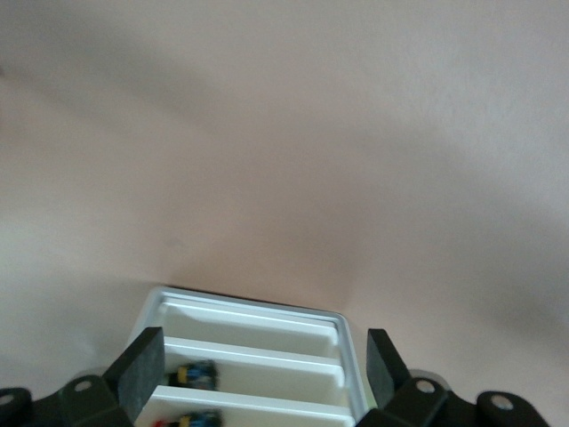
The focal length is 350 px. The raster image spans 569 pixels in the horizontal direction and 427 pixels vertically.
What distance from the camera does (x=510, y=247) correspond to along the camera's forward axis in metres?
0.470

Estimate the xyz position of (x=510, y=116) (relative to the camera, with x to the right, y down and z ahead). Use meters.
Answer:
(0.248, -0.112, 0.379)

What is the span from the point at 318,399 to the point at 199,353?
18.6 centimetres

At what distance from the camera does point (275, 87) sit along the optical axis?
0.363m

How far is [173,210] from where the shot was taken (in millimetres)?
437

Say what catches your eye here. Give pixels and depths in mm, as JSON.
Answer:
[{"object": "white tray", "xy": [249, 305], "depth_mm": 502}]

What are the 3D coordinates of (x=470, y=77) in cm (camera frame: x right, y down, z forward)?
(19.2, -14.6, 35.8)

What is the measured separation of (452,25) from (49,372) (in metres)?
0.785

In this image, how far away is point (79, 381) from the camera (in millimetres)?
104

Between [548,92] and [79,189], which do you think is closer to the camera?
[548,92]

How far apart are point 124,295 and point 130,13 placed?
37.2 centimetres

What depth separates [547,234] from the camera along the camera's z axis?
459 mm

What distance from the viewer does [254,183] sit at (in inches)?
16.48

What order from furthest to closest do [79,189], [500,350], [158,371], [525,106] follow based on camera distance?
[500,350] → [79,189] → [525,106] → [158,371]

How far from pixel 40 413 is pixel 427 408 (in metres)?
0.110

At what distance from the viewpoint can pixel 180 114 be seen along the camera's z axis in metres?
0.376

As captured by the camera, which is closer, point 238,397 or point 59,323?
point 238,397

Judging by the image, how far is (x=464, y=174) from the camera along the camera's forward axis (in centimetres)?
41.4
